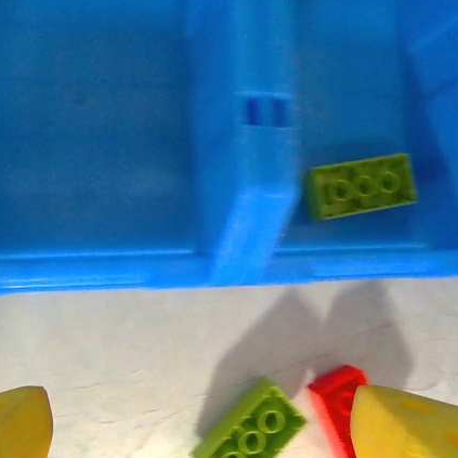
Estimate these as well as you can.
Prompt: How wide should I open the fingers to get around the binned lime lego at pixel (361, 186), in m? A rough figure will do.
Response: 0.03 metres

Prompt: Need the binned lime lego at pixel (361, 186)'s length. I need it in m. A rough figure will do.
Response: 0.07 metres

